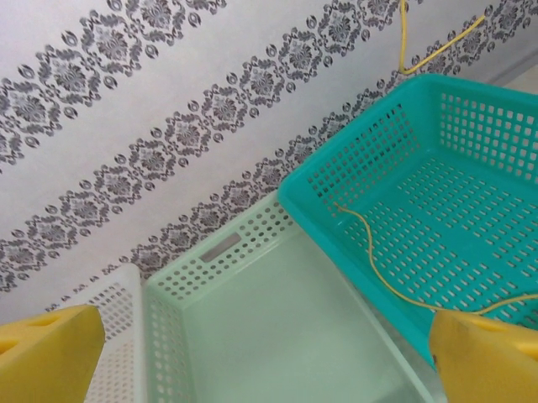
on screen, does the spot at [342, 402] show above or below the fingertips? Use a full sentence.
In the picture, the spot at [342, 402] is below the fingertips.

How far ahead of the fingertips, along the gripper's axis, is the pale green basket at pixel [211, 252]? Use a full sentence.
In the pointing direction, the distance still to close between the jaws and the pale green basket at pixel [211, 252] is 13.2 in.

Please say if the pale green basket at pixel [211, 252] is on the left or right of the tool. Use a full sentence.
Horizontally, the pale green basket at pixel [211, 252] is offset from the gripper to the left.

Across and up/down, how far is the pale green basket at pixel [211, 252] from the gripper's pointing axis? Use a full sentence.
To line the gripper up with the pale green basket at pixel [211, 252] in its own frame, it should move 3.1 in left and 8.0 in down.

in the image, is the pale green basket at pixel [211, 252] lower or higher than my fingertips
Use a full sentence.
The pale green basket at pixel [211, 252] is higher in the image.

